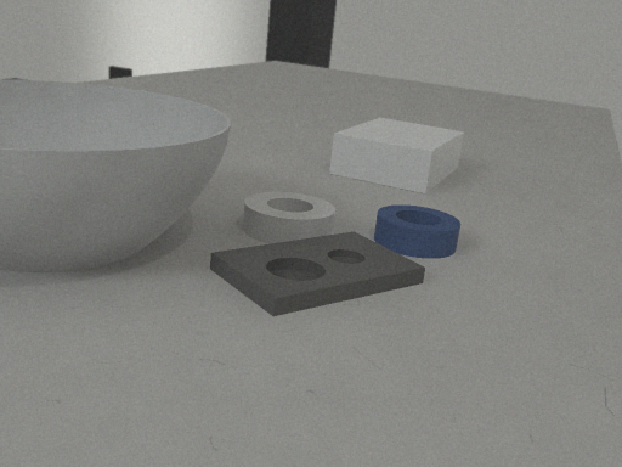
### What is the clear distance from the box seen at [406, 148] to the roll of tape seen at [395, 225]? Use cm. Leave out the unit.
10.9

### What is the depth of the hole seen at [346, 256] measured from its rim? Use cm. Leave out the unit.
0.5

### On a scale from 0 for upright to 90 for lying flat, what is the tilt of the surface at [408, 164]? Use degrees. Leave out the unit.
0

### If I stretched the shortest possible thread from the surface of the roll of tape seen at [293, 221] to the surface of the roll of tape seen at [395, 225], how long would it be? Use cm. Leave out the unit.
2.9

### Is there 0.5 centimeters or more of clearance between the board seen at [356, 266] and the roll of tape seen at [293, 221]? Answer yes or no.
yes

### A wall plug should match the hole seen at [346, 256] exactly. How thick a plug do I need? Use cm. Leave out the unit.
2.3

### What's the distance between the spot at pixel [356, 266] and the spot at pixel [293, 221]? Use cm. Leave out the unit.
6.4

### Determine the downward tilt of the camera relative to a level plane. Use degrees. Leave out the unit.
19

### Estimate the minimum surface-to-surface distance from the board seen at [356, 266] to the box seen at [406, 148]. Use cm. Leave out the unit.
17.0

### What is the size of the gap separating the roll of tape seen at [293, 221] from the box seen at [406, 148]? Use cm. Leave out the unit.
14.1

